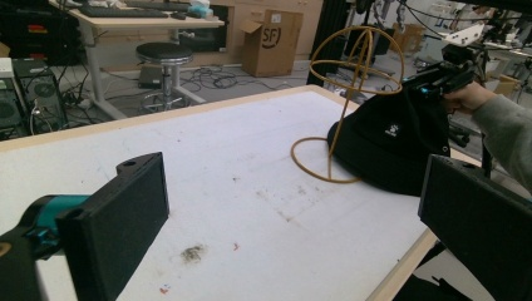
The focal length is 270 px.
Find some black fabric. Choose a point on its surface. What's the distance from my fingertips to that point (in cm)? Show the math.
Where the fingertips would meet: pixel (289, 168), depth: about 11.4 cm
Black fabric: pixel (394, 132), depth: about 51.5 cm
Forward = object depth - fingertip depth = 51.5 - 11.4 = 40.1 cm
Right of the fingertips: about 23.4 cm
Down from the fingertips: about -4.2 cm
Distance = sqrt(forward^2 + right^2 + down^2) = sqrt(40.1^2 + 23.4^2 + (-4.2)^2) = 46.6 cm
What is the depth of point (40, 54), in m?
2.201
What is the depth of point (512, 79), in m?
2.967
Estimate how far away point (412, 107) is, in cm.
51.0
